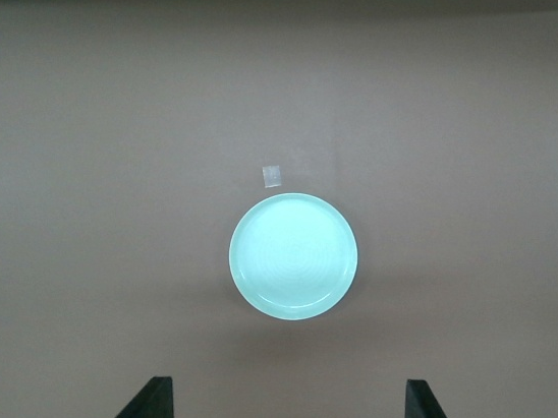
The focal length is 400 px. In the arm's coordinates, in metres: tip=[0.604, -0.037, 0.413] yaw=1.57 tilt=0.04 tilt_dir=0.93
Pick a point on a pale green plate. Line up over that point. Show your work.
Pale green plate: at (293, 255)
Where the gripper would land: (298, 249)
Error right in the picture ≈ -0.007 m
Error up in the picture ≈ -0.009 m
Picture right, in the arm's axes = (cos(yaw), sin(yaw)) = (cos(1.57), sin(1.57)) = (0.001, 1.000)
Picture up, in the arm's axes = (-sin(yaw), cos(yaw)) = (-1.000, 0.001)
Move = error right × picture right + error up × picture up = -0.007 × (0.001, 1.000) + (-0.009) × (-1.000, 0.001) = (0.009, -0.007) m
New position = tip + move = (0.604, -0.037) + (0.009, -0.007) = (0.613, -0.044) m
Length of the move = √(0.009² + (-0.007)²) = 0.011 m
Lined up before the move (within 0.02 m)? 0.011 < 0.02, so yes
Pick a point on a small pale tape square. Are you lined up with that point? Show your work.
Small pale tape square: at (273, 174)
Where the gripper would land: (298, 249)
Error right in the picture ≈ -0.033 m
Error up in the picture ≈ 0.111 m
Picture right, in the arm's axes = (cos(yaw), sin(yaw)) = (cos(1.57), sin(1.57)) = (0.001, 1.000)
Picture up, in the arm's axes = (-sin(yaw), cos(yaw)) = (-1.000, 0.001)
Move = error right × picture right + error up × picture up = -0.033 × (0.001, 1.000) + 0.111 × (-1.000, 0.001) = (-0.111, -0.033) m
New position = tip + move = (0.604, -0.037) + (-0.111, -0.033) = (0.493, -0.070) m
Length of the move = √((-0.111)² + (-0.033)²) = 0.116 m
Lined up (within 0.02 m)? 0.116 ≥ 0.02, so no
